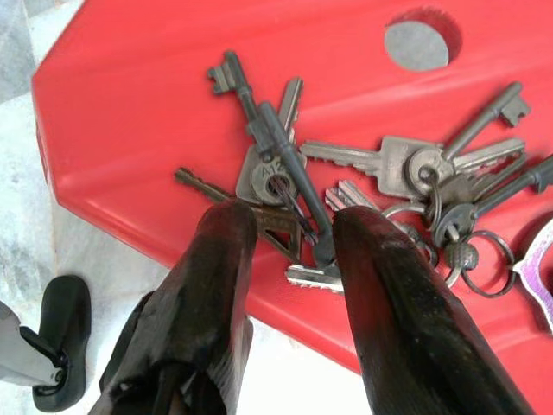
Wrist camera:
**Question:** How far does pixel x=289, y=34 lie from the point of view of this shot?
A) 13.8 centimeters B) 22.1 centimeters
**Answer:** A)

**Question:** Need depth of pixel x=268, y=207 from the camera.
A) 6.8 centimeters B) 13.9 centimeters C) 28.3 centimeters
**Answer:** B)

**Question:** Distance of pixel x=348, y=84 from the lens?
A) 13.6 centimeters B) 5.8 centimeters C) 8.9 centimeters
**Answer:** A)

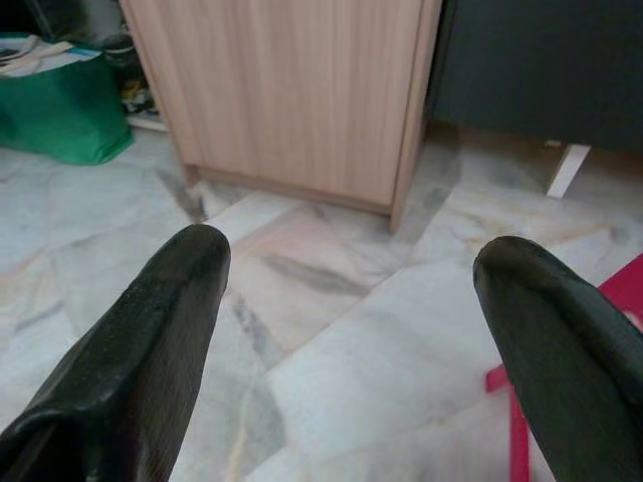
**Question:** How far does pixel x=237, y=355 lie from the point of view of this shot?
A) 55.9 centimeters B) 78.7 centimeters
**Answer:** B)

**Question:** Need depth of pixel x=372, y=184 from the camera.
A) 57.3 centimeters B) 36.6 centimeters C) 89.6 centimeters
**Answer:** C)

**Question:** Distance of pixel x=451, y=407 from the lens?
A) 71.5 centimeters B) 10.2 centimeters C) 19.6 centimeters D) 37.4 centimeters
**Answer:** A)

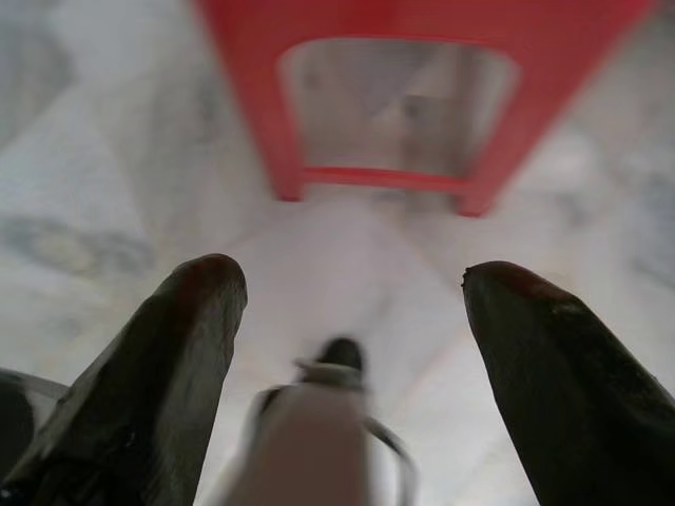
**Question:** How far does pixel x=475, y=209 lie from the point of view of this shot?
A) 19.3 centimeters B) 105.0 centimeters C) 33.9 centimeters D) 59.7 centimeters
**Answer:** D)

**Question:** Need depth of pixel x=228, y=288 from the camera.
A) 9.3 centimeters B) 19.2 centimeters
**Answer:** A)

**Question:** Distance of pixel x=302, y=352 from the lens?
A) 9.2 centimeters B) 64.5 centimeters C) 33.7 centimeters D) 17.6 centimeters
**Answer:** B)

